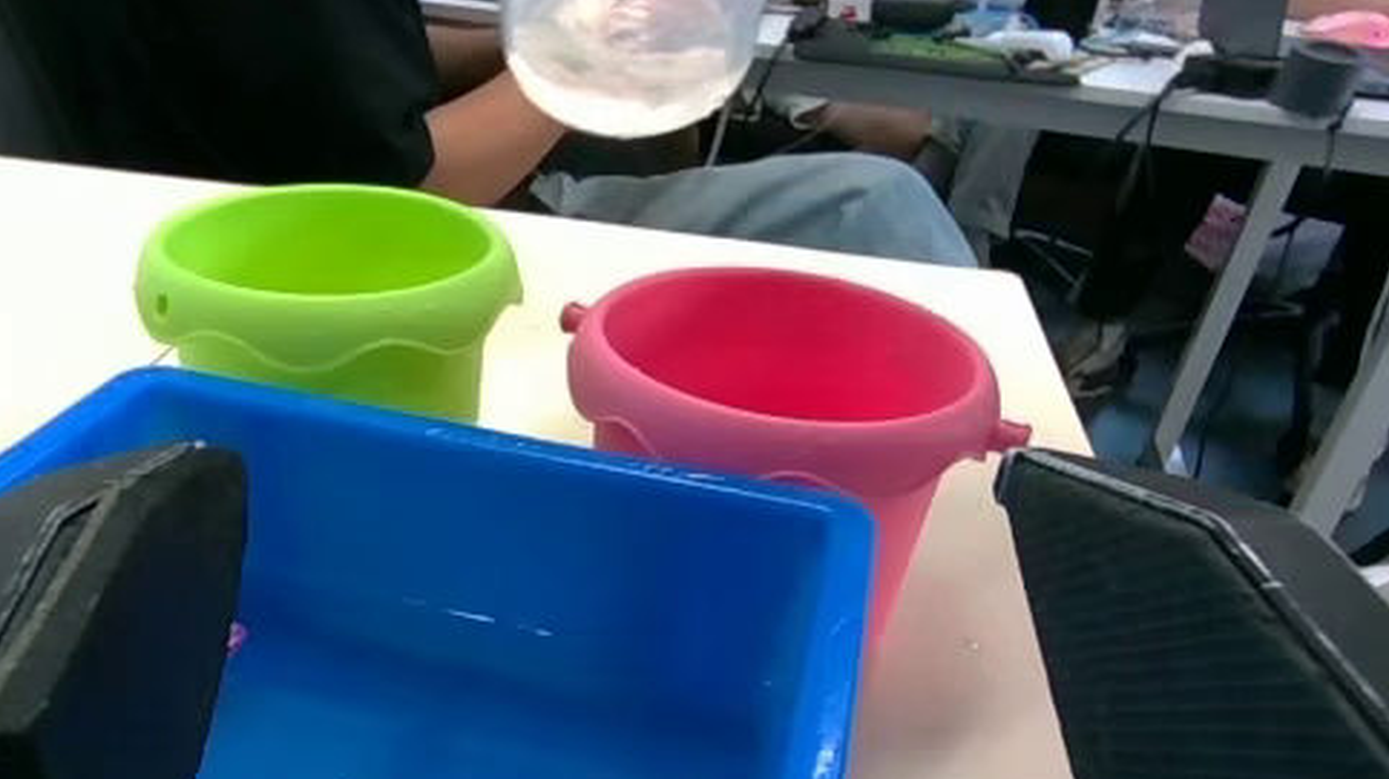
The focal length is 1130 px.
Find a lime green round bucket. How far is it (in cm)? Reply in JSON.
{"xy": [337, 300], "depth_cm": 30.5}
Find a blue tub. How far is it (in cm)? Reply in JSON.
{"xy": [567, 656], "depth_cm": 28.2}
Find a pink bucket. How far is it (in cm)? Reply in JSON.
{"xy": [823, 383], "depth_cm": 34.6}
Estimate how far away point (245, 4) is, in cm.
85.7
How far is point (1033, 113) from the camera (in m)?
1.040
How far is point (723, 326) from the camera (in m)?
0.345
